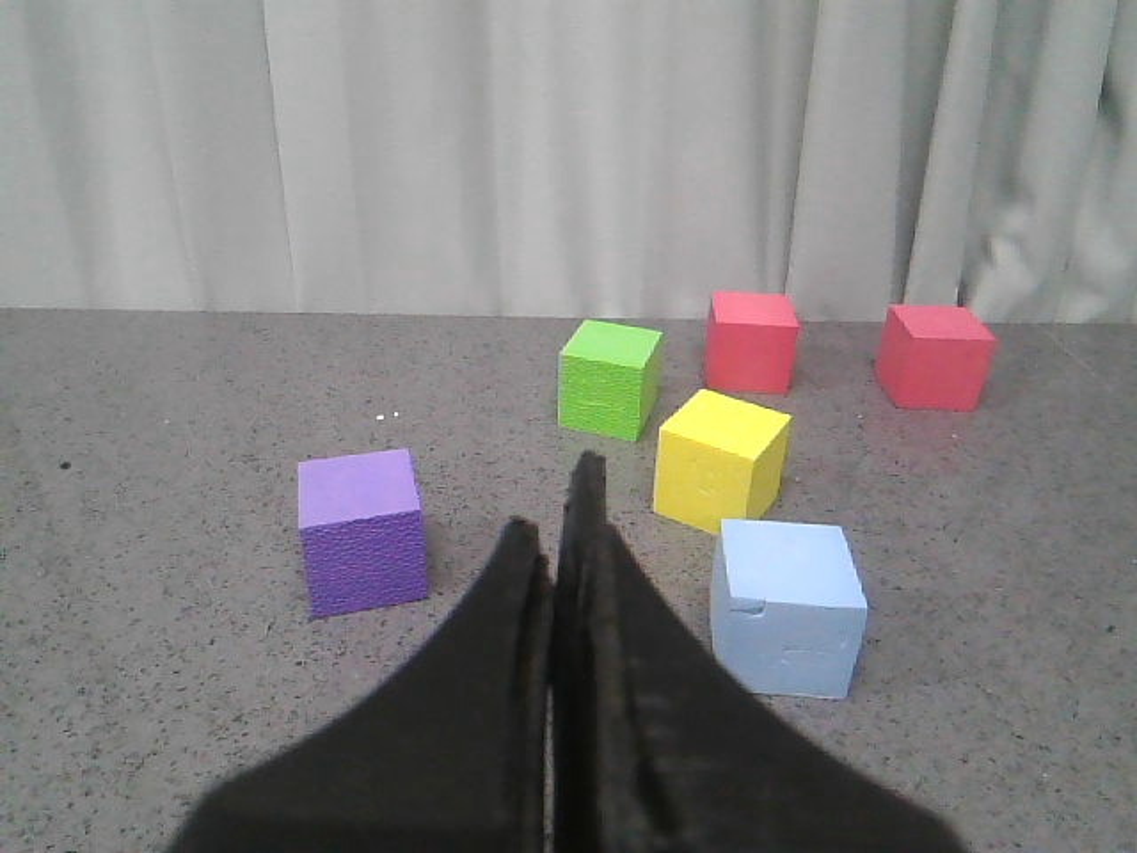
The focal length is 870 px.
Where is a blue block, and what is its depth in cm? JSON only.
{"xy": [787, 599], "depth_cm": 39.4}
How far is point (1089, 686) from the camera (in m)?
0.43
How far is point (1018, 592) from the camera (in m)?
0.49
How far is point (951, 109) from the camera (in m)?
0.70
